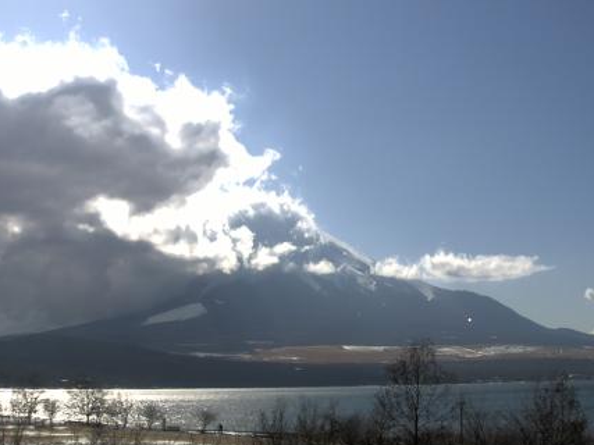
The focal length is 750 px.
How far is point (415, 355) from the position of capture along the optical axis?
4933 centimetres

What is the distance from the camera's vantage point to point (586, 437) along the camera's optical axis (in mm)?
59990

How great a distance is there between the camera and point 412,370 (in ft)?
158

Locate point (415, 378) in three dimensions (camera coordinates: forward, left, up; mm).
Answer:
(47278, -7492, -9976)

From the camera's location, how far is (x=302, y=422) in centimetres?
5587

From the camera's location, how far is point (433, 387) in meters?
53.7

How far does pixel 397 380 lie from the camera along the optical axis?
49774mm

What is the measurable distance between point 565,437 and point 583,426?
1705cm

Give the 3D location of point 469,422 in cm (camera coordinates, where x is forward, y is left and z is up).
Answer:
(5436, -1257, -1462)

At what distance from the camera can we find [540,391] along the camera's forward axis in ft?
183

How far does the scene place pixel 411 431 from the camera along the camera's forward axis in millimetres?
47572

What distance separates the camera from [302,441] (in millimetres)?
50484

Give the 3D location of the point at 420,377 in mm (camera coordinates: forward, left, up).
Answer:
(48485, -8041, -10136)

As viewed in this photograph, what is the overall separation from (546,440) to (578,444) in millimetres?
13250
